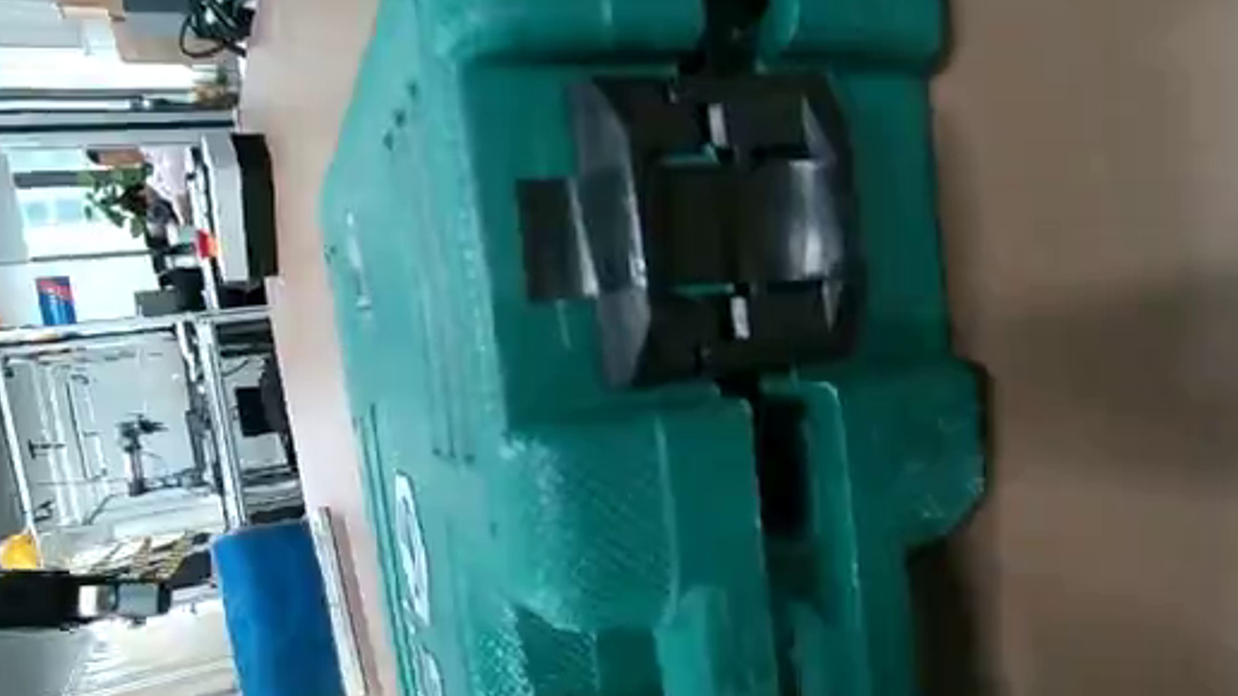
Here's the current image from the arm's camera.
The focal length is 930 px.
distance from camera to the black latch?

Looks like 14 centimeters.

What would you say the width of the black latch is?

About 5 centimeters.

